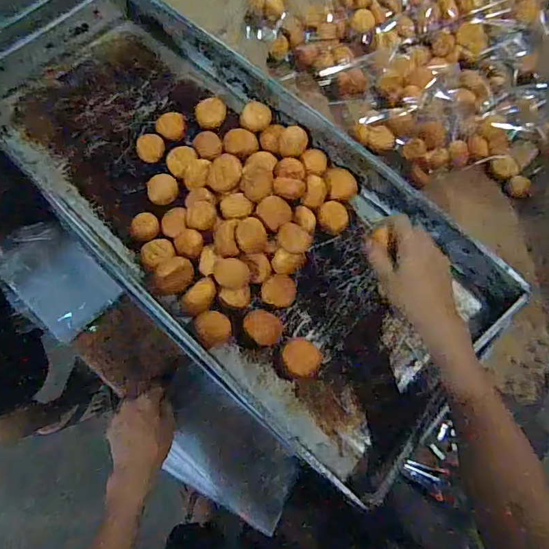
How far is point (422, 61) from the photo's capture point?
0.925 meters

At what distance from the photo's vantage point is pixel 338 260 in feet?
2.185

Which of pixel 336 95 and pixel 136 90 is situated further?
pixel 336 95

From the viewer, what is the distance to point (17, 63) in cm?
71.1

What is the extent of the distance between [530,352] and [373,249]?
0.402 metres

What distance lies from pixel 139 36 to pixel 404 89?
0.511 meters

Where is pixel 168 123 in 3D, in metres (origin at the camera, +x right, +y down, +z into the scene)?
(-0.172, -0.246, 0.701)

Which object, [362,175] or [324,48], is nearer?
[362,175]

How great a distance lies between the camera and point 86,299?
0.685 m

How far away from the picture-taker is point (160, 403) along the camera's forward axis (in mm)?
620

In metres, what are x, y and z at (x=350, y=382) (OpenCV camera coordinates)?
(0.102, 0.145, 0.605)

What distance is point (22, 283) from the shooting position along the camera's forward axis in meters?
0.702

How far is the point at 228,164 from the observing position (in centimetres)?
64.8

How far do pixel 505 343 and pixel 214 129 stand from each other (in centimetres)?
59.6

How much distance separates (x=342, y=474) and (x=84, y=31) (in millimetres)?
819

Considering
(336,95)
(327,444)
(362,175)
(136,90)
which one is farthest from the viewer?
(336,95)

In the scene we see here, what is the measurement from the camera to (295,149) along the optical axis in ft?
2.233

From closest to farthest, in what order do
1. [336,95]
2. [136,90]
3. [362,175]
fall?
[362,175]
[136,90]
[336,95]

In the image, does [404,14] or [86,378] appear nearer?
[86,378]

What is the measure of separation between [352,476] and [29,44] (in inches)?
32.93

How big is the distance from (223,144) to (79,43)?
0.333 m

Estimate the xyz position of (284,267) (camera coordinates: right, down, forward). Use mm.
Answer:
(14, -10, 630)

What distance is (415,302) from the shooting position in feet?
1.681
